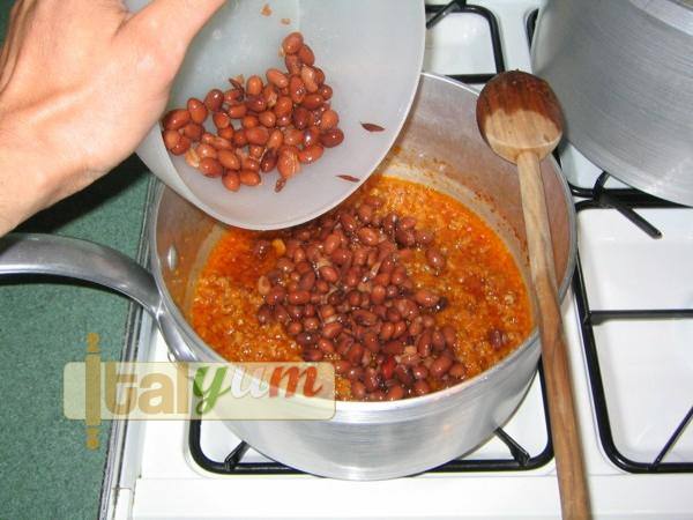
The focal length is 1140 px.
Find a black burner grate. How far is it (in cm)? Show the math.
Location: (600, 316)
Endpoints: (537, 10), (645, 472)
Size in the image = √((645 − 537)² + (472 − 10)²) = 474 px
Physical size ≈ 28.9 cm
Depth = focal length × physical size / size in the image = 1140 × 28.9 / 474 = 69.5 cm
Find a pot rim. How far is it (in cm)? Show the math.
Location: (382, 405)
Endpoints: (168, 311), (563, 297)
Size in the image = √((563 − 168)² + (311 − 297)²) = 395 px
Physical size ≈ 19.9 cm
Depth = focal length × physical size / size in the image = 1140 × 19.9 / 395 = 57.4 cm
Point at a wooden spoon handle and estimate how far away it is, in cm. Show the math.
Location: (552, 342)
Endpoints: (528, 151), (576, 515)
Size in the image = √((576 − 528)² + (515 − 151)²) = 367 px
Physical size ≈ 18.6 cm
Depth = focal length × physical size / size in the image = 1140 × 18.6 / 367 = 57.8 cm
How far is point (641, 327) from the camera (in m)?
0.711
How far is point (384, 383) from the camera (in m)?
0.703
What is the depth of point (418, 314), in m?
0.728
